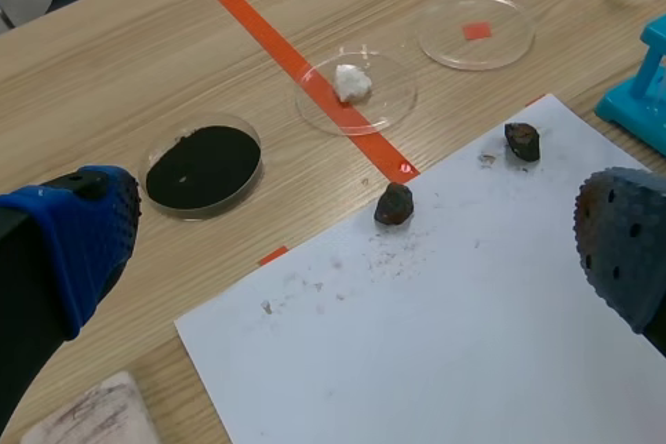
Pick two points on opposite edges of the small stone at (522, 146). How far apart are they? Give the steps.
True size ≈ 2.4 cm
Edges: (522, 123), (522, 160)
Size in pixels = 160 - 123 = 37 px
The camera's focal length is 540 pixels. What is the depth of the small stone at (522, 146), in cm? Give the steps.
Depth = focal length * true size / size in pixels = 540 * 2.4 / 37 = 35.0 cm
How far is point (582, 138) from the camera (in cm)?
36.2
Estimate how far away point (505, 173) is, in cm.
35.4
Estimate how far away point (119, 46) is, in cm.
49.9
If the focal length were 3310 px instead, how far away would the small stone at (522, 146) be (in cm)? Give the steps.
Depth = focal length * true size / size in pixels = 3310 * 2.4 / 37 = 214.7 cm
